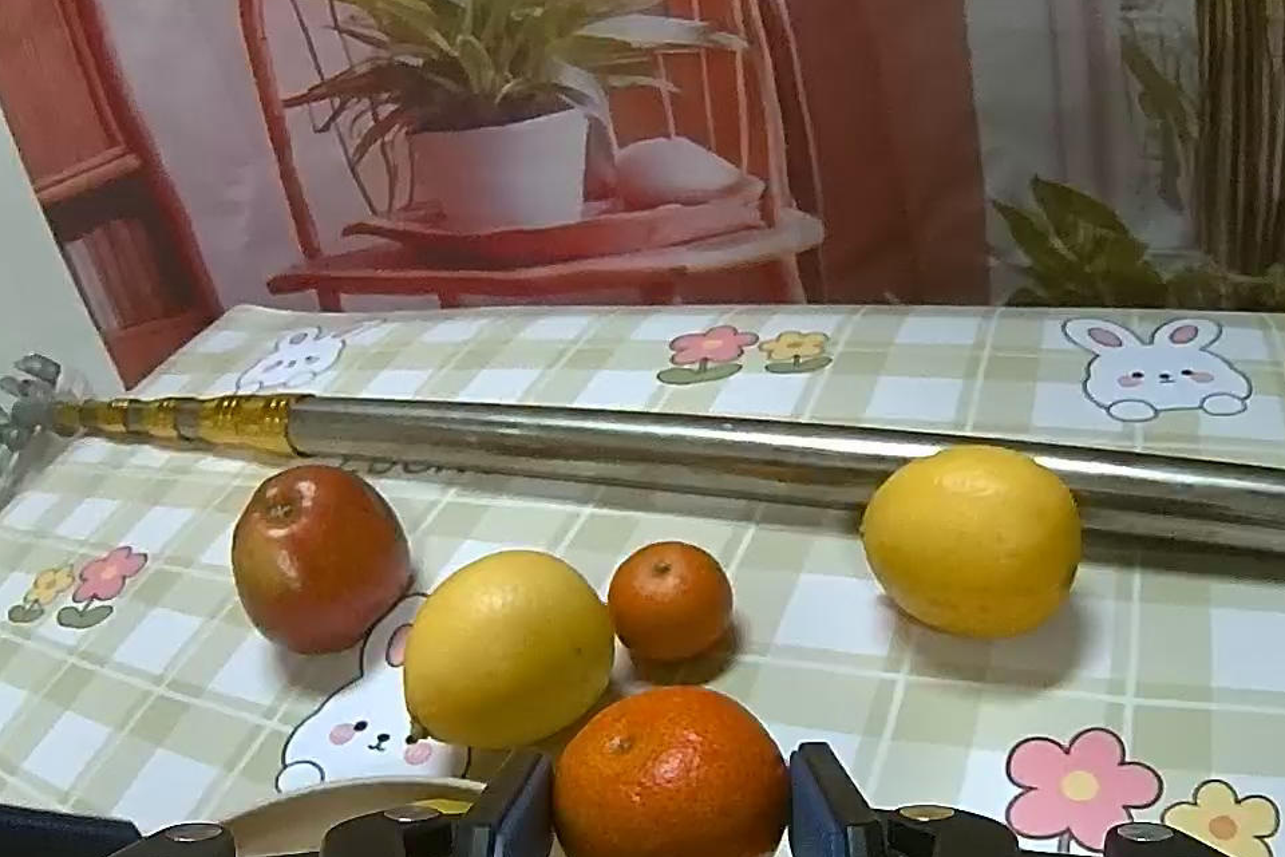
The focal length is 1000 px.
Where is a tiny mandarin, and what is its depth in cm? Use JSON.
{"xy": [671, 601], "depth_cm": 29.1}
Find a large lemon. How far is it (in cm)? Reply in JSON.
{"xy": [510, 651], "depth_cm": 26.2}
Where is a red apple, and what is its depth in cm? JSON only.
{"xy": [323, 557], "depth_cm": 31.8}
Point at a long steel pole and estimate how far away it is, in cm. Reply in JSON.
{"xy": [718, 443], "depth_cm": 34.8}
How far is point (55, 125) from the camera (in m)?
0.734
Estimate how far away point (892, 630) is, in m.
0.297
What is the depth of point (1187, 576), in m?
0.282
